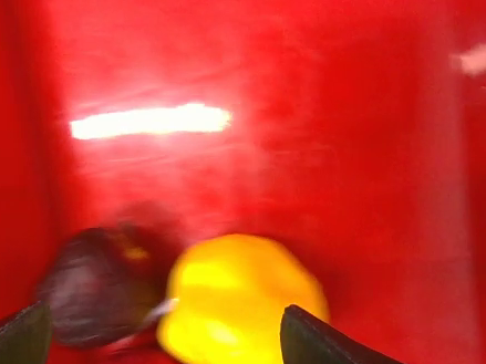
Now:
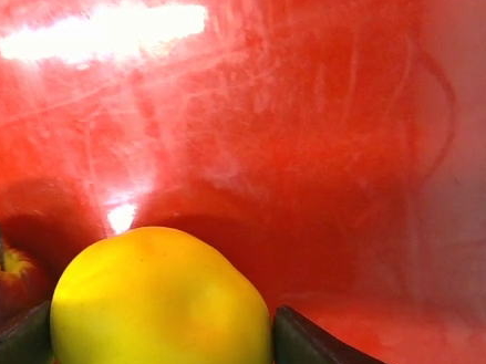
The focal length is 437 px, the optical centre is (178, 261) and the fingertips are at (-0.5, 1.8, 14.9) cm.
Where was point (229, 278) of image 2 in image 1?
[298, 268]
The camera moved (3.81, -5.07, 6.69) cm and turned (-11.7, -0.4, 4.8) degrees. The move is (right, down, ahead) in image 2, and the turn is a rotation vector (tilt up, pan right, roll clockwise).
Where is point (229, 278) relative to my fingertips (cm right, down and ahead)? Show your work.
Same point in image 1: (298, 268)
Lens distortion: small
Corrected for the turn = (298, 268) rotated by (11.7, 0.4, -4.8) degrees = (300, 167)
Disparity in y = 167 - 278 = -111 px
Pixels from centre = 167 - 261 = -94 px
Depth = (focal length * move down - pixels from centre * move ahead) / disparity = (437 * (-5.07) - (-94) * 6.69) / (-111) = (-2215.59 - (-628.86)) / (-111) = -1586.73 / (-111) = 14.3 cm
Right of the camera = (x - centre x) * depth / focal length = (229 - 178) * 14.3 / 437 = 1.7 cm
Down from the camera = (y - centre y) * depth / focal length = (278 - 261) * 14.3 / 437 = 0.6 cm
Offset = (right, down, depth) - fingertips = (1.7, 0.6, 14.3) - (-0.5, 1.8, 14.9) = (2.2, -1.2, -0.6) cm
If I closed now, would that point be between the fingertips? maybe
